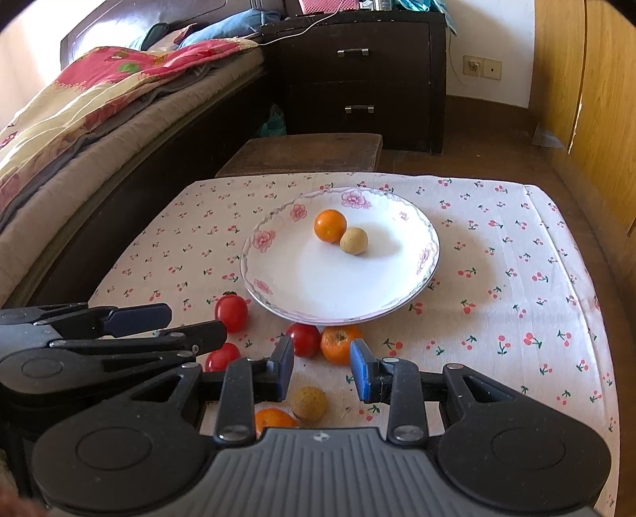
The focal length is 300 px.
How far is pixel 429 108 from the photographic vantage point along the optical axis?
77.9 cm

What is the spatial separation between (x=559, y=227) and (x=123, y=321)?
0.447m

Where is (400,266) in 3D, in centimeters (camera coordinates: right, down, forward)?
(7.5, -1.0, 27.2)

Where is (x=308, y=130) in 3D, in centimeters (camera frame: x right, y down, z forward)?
(-4.1, -50.0, 93.1)

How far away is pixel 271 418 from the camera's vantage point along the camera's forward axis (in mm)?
176

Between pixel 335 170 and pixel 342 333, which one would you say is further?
pixel 335 170

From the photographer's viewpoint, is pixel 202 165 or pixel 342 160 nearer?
pixel 342 160

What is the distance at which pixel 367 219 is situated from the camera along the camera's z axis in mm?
320

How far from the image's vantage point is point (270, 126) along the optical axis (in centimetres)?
85.0

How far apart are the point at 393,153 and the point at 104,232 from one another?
88.3 centimetres

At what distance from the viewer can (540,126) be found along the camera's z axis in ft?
2.758

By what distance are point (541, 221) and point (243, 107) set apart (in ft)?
2.457

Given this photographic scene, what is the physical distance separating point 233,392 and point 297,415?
131 mm

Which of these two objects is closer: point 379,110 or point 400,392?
point 400,392

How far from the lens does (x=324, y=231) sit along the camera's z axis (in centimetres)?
30.0

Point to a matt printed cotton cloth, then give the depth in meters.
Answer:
(517, 278), 0.244 meters

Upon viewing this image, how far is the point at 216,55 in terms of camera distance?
1.772 feet

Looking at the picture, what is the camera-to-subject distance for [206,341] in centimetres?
16.1
